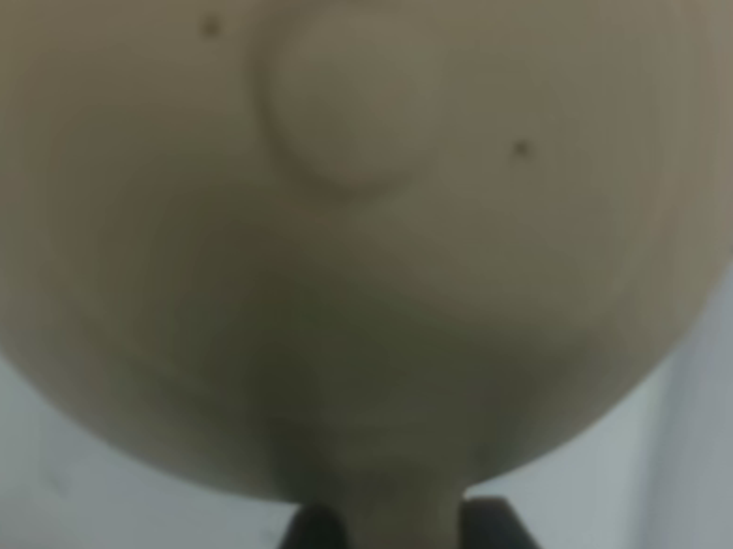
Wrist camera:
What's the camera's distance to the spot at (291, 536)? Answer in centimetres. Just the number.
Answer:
11
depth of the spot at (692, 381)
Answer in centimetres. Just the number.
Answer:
53
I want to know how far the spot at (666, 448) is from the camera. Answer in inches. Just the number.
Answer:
22
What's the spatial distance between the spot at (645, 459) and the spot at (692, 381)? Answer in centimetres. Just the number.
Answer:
6
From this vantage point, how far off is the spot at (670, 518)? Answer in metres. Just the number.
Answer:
0.57
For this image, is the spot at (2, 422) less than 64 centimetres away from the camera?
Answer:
yes
